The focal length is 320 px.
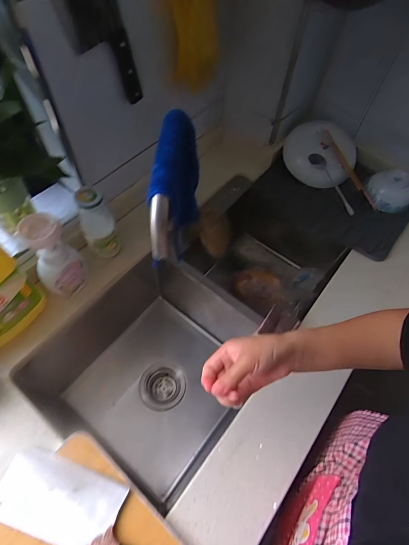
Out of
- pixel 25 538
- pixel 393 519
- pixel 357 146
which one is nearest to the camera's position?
pixel 393 519

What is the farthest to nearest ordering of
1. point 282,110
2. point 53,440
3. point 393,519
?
point 282,110, point 53,440, point 393,519

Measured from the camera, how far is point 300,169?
826 mm

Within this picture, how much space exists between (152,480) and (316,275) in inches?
25.24

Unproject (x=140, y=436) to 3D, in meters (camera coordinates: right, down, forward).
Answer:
(-0.141, 0.365, 0.700)

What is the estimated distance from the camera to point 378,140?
82.5 centimetres

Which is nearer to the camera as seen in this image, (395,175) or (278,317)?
(278,317)

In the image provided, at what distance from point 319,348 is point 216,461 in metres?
0.263

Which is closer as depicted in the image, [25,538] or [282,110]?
[25,538]

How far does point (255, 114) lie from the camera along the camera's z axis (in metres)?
0.811

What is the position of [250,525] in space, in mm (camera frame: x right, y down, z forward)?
(68, 372, 463)

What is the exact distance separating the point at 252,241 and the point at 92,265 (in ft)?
1.688

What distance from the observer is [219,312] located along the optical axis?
69.6cm

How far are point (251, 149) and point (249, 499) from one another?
0.776 m

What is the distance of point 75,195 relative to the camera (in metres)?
0.563

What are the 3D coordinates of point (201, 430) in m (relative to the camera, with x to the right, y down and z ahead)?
(-0.006, 0.361, 0.724)

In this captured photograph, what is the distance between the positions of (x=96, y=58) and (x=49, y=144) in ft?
0.579

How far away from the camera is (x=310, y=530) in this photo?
0.413 m

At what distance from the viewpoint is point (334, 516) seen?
385mm

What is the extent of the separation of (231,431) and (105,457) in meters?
0.201

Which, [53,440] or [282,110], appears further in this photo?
[282,110]

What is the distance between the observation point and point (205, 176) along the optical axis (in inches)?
38.05

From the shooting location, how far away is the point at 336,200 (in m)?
0.804
